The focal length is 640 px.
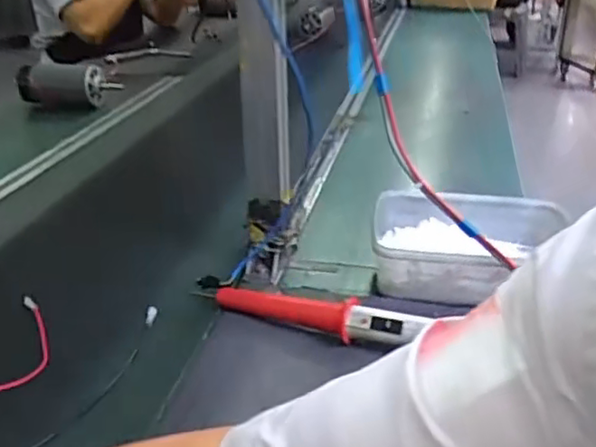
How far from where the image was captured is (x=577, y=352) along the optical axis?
0.672 ft

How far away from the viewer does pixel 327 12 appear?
2021 mm

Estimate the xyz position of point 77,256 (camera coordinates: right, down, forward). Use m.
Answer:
(-0.270, 0.040, 0.801)

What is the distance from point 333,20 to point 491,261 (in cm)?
167.0

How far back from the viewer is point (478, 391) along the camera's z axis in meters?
0.224

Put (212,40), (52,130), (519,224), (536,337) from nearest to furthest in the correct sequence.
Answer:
(536,337)
(519,224)
(52,130)
(212,40)

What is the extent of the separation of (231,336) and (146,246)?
0.727 ft

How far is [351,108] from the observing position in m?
1.296

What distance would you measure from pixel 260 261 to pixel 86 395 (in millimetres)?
235

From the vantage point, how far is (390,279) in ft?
2.235

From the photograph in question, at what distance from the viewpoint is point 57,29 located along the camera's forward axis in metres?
2.105

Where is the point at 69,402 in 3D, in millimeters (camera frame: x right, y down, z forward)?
(-203, 159, 582)

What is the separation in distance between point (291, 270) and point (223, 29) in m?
1.886

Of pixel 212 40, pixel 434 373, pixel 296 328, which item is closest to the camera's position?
pixel 434 373

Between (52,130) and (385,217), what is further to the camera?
(52,130)

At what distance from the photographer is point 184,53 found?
6.435ft

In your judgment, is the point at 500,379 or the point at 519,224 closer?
the point at 500,379

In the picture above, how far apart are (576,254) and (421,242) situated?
0.561m

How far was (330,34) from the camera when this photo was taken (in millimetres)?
2055

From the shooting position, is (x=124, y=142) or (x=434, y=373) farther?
(x=124, y=142)

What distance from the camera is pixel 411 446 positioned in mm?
233

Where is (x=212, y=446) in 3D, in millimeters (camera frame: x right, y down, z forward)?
(-40, 103, 298)

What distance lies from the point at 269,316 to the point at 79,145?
74.4 centimetres
